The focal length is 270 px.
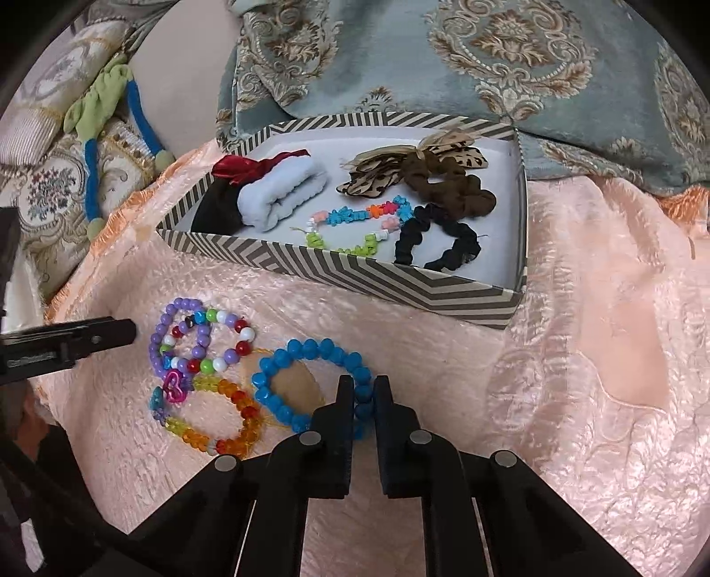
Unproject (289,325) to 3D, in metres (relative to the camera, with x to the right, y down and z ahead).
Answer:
(-0.041, 0.006, 0.163)

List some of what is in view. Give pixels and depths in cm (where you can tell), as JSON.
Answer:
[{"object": "striped box", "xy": [337, 271], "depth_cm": 15.2}, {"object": "peach bedspread", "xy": [577, 355], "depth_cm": 10.3}, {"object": "multicoloured bracelet", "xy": [222, 342]}, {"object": "blue bracelet", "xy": [311, 382]}]

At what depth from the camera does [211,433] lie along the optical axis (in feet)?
0.42

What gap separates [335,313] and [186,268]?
6.59 inches

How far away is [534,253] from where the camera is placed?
0.487 ft

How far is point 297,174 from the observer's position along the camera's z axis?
209 millimetres

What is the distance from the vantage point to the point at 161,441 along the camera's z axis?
12.8cm

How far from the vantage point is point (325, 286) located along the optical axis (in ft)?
0.57

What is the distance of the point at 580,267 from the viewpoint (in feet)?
0.43

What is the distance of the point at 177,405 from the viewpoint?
5.58 inches

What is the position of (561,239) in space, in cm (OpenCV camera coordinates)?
(13.7, -5.1, 14.1)

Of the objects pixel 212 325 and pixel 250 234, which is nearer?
pixel 212 325

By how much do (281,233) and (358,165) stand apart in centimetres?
8.4

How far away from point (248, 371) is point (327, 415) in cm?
7.7

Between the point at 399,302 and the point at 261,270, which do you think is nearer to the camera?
the point at 399,302

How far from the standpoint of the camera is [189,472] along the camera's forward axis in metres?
0.12

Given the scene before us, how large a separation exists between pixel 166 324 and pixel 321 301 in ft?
0.44

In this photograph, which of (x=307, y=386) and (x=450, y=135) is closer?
(x=307, y=386)
